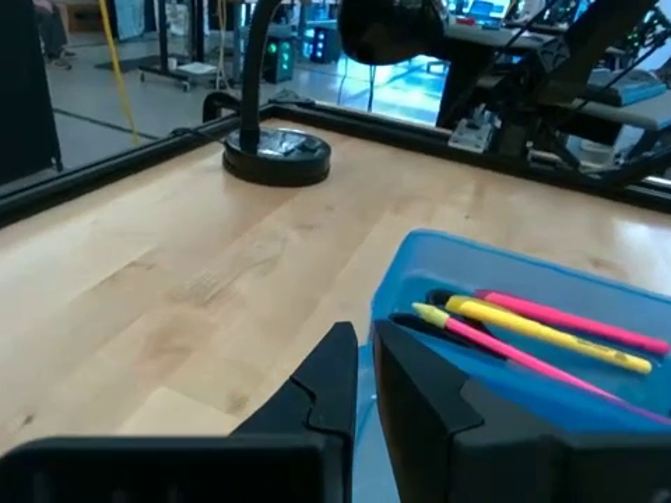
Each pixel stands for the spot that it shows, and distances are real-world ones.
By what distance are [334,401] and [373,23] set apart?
1.673 feet

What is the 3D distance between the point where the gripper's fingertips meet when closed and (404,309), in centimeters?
21.7

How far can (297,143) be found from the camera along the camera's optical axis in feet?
1.75

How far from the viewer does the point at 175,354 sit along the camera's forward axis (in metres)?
0.26

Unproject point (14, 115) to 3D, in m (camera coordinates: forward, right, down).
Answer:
(2.124, -1.561, -0.663)

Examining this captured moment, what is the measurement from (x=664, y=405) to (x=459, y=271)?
152mm

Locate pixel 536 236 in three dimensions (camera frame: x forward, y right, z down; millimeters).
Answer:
(477, 207, -15)

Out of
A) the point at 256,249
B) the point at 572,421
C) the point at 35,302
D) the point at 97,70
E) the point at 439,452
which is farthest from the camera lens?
the point at 97,70

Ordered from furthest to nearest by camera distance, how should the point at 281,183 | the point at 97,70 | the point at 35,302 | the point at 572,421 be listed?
the point at 97,70, the point at 281,183, the point at 35,302, the point at 572,421

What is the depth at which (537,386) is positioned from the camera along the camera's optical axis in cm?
23.5

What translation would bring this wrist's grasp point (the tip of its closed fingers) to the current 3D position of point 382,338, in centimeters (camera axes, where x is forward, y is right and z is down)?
(-1.5, 0.4, -0.2)

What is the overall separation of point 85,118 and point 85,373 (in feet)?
11.78

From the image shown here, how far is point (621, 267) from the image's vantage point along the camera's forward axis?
443mm

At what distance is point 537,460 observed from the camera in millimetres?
41

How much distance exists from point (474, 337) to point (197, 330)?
0.17m

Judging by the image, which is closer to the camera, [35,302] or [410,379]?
[410,379]

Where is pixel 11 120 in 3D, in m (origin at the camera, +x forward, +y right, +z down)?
(2.124, -1.575, -0.636)

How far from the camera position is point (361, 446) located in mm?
224

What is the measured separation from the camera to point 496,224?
491mm

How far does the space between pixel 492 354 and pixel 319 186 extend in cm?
29.1

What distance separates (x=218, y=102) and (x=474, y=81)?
0.60 metres

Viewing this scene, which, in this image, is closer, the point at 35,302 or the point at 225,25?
the point at 35,302

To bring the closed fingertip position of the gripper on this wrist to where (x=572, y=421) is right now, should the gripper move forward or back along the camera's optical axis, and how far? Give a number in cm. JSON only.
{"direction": "forward", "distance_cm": 12.1}

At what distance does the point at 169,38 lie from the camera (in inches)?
191.26

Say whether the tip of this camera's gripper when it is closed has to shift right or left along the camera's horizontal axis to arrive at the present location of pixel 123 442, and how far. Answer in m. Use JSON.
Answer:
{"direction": "left", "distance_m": 0.022}

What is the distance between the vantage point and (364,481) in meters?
0.21

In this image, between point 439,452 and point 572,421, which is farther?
point 572,421
